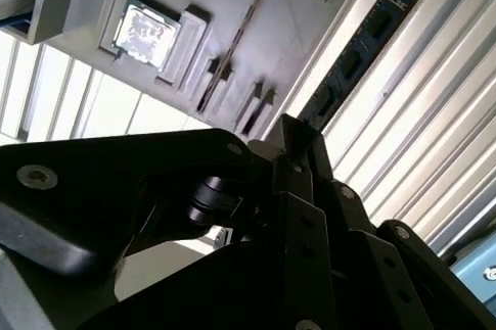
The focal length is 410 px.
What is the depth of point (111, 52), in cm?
27.7
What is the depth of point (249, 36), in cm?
27.8
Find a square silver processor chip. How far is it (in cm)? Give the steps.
Position in the image: (147, 33)
Edges: (120, 22), (171, 47)
Size in the image = sqrt((171 - 120)^2 + (47 - 22)^2) = 57 px
Real size: about 3.6 cm
Depth = focal length * real size / size in the image = 410 * 3.6 / 57 = 25.9 cm
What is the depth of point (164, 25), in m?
0.27
